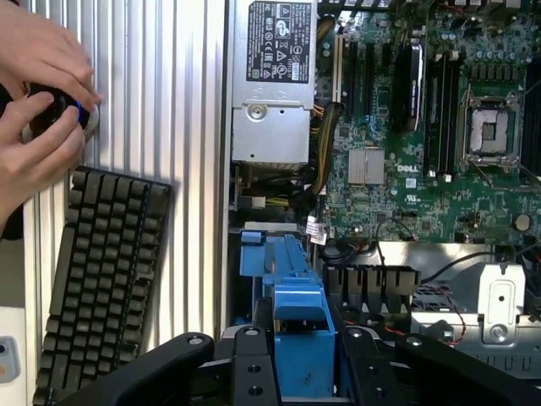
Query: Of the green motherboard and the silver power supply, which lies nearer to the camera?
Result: The silver power supply is closer to the camera.
